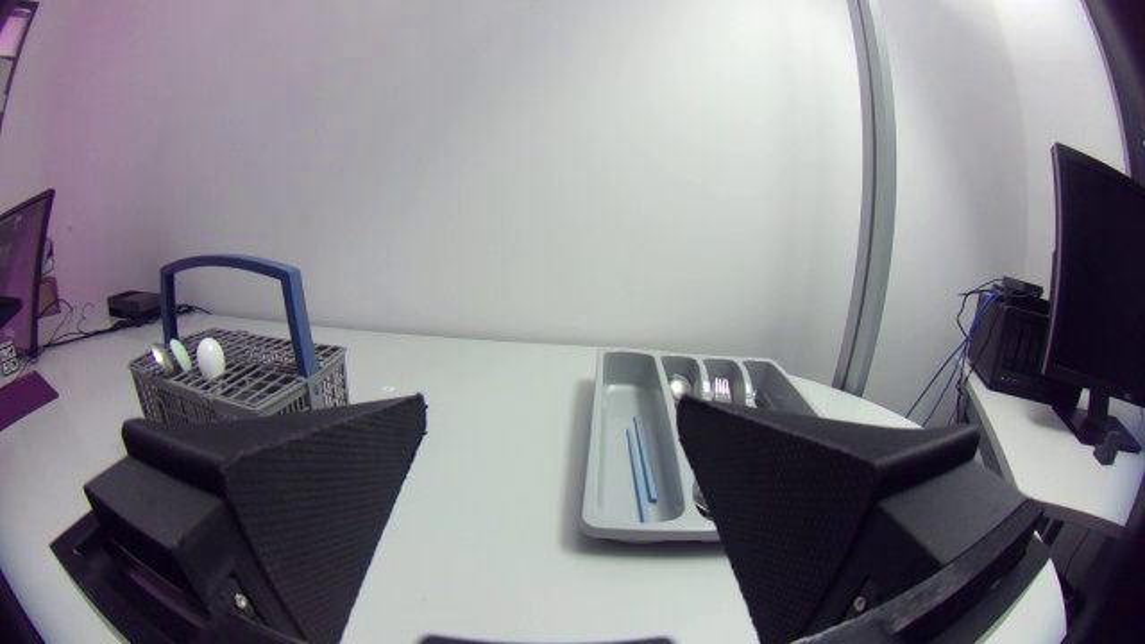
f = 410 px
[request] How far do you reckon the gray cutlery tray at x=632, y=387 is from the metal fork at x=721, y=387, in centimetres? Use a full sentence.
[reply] A string stretched from the gray cutlery tray at x=632, y=387 to the metal fork at x=721, y=387 would measure 13.8 centimetres.
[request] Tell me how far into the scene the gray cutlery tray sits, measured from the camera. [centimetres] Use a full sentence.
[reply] Looking through the camera, the gray cutlery tray is about 60.9 centimetres away.
